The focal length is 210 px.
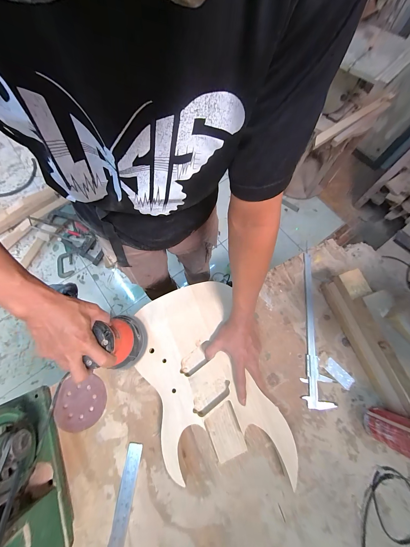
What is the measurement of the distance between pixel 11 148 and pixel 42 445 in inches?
88.80

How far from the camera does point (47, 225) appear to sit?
142.2cm

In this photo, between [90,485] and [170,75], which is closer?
[170,75]

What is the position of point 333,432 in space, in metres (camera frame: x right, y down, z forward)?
(0.290, 0.360, 0.473)

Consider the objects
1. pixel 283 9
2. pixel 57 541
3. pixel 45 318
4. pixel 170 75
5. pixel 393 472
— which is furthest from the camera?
pixel 393 472

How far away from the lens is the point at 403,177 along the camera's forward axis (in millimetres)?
1115

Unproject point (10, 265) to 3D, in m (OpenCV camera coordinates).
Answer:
(-0.277, -0.012, 0.298)

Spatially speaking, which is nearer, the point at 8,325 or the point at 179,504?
the point at 179,504

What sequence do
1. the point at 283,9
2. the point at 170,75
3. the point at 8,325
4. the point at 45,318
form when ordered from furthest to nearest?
the point at 8,325 → the point at 45,318 → the point at 170,75 → the point at 283,9

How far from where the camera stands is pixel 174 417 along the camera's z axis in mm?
437

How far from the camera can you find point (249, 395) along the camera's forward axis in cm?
45.1

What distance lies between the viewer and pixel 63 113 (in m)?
0.195

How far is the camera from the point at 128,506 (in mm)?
423

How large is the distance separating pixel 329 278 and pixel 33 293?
2.150 ft

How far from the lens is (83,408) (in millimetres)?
484

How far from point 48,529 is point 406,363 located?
0.726 meters

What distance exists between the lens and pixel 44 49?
0.474ft

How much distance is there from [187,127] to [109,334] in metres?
0.332

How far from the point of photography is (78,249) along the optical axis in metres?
1.394

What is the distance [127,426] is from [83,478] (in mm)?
121

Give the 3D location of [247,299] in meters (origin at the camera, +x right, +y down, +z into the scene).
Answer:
(0.082, 0.051, 0.405)

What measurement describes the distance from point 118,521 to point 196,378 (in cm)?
30.4
